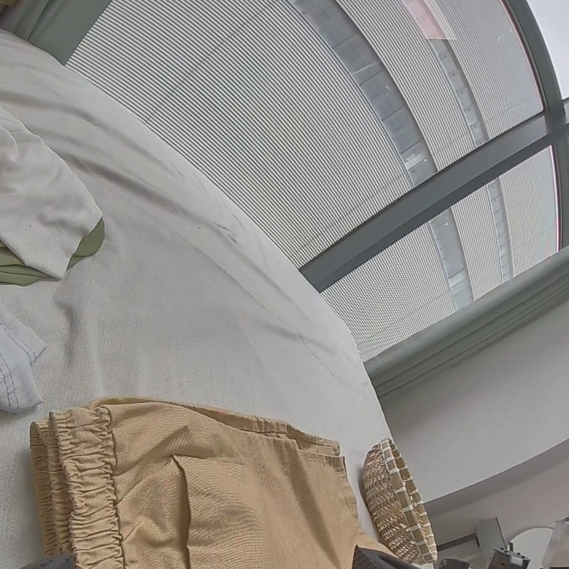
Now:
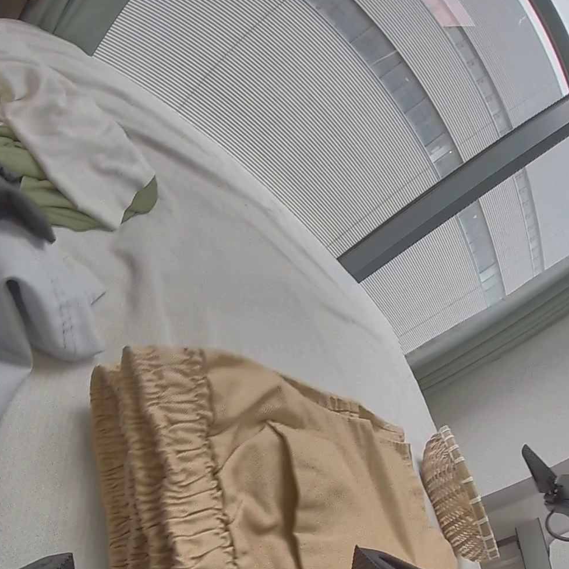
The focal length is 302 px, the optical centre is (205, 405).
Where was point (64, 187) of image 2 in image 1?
[13, 245]
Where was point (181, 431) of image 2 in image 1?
[88, 476]
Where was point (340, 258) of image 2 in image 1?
[306, 266]
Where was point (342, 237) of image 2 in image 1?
[313, 241]
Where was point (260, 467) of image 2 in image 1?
[158, 496]
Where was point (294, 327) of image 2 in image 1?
[230, 354]
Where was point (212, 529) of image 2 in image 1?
[107, 544]
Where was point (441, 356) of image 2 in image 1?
[406, 359]
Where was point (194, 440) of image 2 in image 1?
[97, 482]
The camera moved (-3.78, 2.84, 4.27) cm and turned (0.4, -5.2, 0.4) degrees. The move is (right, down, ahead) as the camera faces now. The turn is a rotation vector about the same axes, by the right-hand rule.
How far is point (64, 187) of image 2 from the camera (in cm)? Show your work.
In image 1: (13, 245)
Lens distortion: too large to triangulate
Depth ≈ 17.0 cm
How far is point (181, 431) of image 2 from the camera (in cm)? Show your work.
In image 1: (88, 476)
Lens distortion: too large to triangulate
Depth ≈ 11.0 cm
